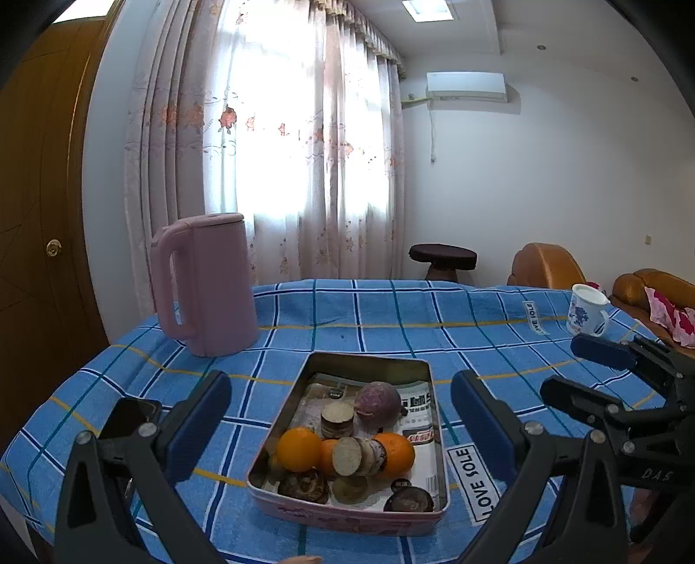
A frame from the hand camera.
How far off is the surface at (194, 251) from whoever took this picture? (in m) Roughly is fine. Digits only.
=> 0.33
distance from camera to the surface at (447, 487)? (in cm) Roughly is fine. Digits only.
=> 14
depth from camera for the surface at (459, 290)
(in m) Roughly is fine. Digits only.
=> 0.50
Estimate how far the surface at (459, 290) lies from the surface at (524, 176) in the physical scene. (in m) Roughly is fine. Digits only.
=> 2.32
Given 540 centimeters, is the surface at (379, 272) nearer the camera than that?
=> Yes.
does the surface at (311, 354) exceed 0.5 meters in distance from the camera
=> No.
